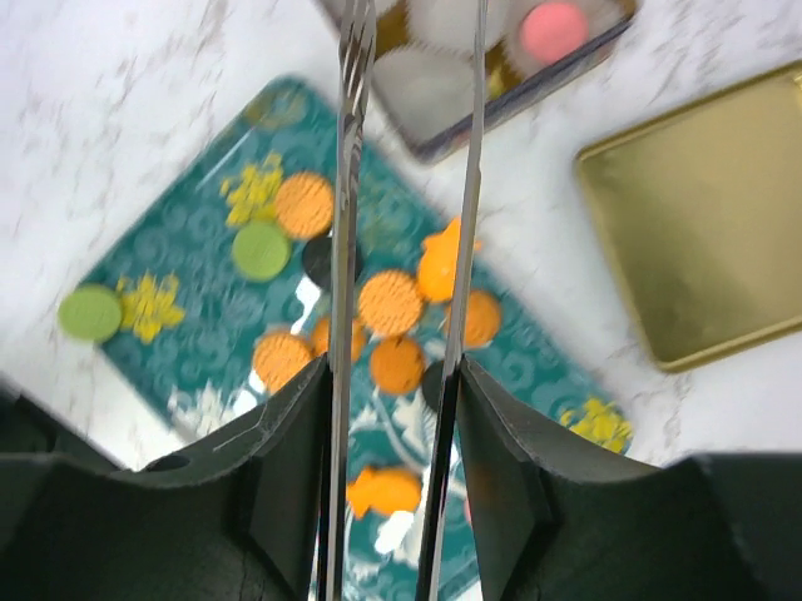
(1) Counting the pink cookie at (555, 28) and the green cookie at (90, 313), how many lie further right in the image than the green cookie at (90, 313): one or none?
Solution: one
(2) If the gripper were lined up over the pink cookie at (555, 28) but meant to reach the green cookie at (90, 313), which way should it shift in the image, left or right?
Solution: left
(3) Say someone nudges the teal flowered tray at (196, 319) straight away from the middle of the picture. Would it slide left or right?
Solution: left
